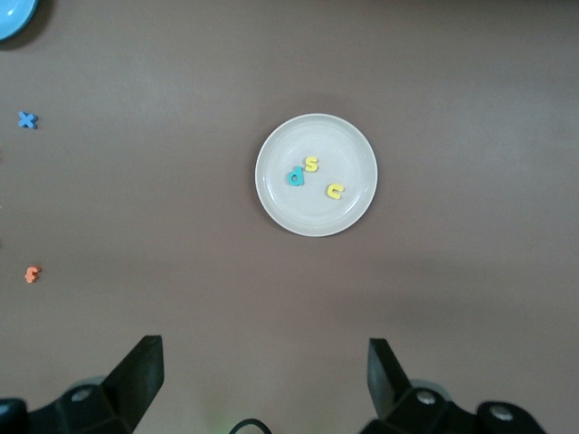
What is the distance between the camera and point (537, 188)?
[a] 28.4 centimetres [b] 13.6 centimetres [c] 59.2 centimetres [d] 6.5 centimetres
[c]
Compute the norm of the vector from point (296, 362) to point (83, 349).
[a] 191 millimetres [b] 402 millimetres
[b]
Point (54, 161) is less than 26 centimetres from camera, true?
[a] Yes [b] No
[b]
